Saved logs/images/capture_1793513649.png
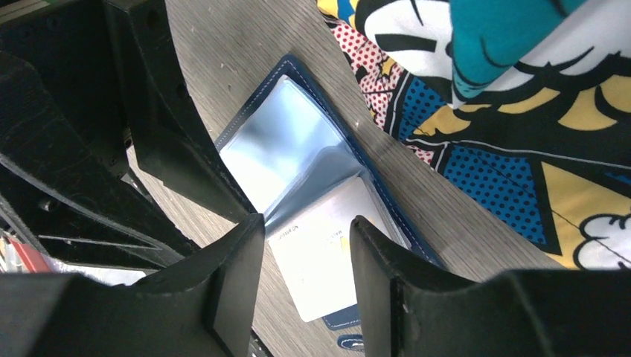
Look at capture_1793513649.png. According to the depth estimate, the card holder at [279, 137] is 19 cm from the camera.
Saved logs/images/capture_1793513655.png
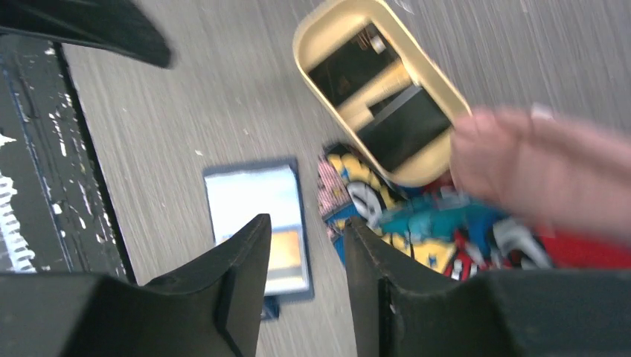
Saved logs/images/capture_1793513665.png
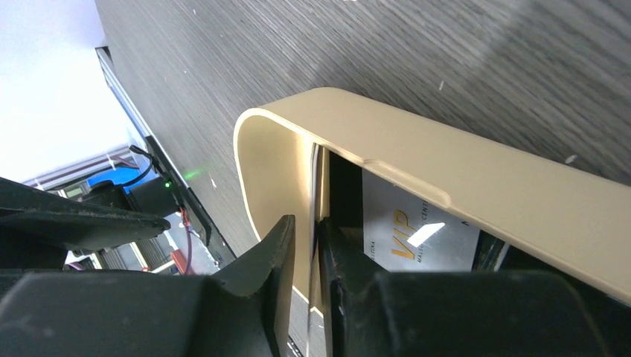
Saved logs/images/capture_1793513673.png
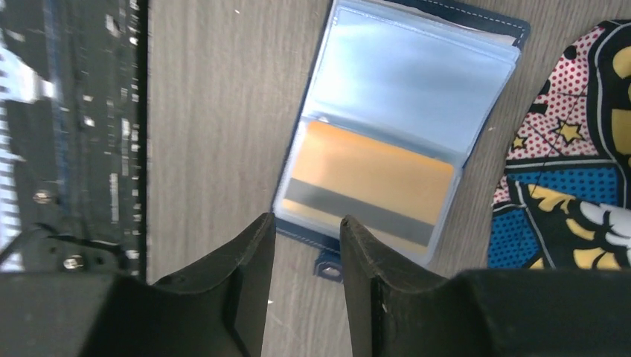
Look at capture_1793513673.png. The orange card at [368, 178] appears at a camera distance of 18 cm.
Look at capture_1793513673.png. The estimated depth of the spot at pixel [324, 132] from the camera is 18 cm.
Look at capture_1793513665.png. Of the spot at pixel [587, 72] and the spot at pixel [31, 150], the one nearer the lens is the spot at pixel [587, 72].
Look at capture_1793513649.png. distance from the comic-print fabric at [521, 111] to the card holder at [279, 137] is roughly 12 cm
